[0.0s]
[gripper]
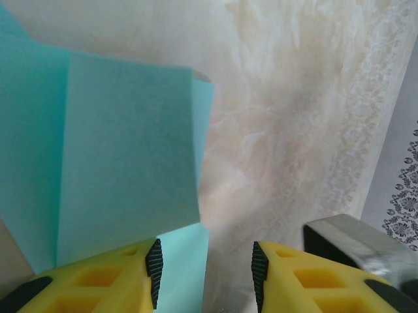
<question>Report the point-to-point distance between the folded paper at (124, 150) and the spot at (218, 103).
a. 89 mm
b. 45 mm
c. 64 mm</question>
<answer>b</answer>
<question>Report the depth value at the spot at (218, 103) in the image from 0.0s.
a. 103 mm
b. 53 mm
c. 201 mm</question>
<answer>a</answer>
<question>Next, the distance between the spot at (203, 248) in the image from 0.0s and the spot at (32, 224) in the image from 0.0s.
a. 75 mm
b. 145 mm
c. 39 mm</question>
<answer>a</answer>
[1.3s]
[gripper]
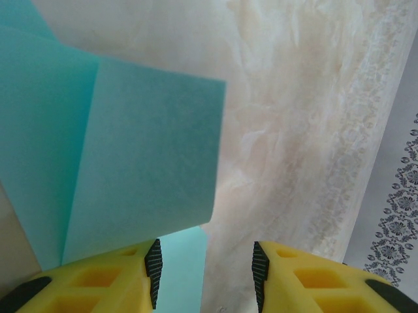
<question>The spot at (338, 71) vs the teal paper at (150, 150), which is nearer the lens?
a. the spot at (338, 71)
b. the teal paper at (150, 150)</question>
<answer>b</answer>
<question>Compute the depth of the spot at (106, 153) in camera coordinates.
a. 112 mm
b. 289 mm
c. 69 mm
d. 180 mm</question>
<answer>c</answer>
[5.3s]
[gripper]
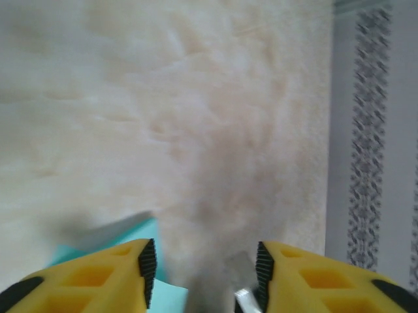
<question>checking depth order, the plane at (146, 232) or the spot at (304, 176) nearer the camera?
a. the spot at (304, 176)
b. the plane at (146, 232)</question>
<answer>b</answer>
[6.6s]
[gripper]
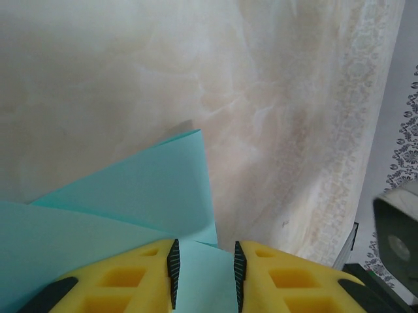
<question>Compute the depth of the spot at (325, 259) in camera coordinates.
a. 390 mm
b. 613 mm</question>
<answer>a</answer>
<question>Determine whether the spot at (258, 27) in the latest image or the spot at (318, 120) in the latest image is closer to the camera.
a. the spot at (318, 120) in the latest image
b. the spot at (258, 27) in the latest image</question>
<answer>b</answer>
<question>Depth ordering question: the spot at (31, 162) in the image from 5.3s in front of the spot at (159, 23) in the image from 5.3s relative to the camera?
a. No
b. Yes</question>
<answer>b</answer>
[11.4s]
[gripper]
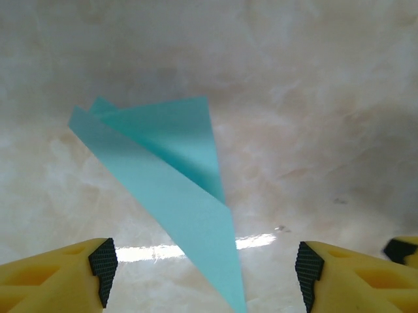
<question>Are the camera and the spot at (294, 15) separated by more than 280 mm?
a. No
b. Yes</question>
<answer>a</answer>
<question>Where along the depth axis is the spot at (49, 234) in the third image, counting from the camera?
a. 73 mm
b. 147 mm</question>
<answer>b</answer>
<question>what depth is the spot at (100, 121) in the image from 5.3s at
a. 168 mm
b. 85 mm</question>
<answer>a</answer>
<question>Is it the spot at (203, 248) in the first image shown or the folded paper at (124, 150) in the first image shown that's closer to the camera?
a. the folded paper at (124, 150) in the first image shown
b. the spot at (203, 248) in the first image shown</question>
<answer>a</answer>
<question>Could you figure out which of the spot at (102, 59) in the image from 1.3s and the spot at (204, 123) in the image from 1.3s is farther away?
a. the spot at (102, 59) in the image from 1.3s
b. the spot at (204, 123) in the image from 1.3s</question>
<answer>b</answer>
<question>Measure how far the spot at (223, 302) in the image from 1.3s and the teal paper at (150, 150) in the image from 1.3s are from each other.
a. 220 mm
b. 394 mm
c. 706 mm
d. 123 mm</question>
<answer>d</answer>
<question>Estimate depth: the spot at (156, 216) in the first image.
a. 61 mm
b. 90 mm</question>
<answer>b</answer>
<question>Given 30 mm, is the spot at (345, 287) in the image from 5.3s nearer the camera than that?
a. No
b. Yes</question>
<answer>a</answer>
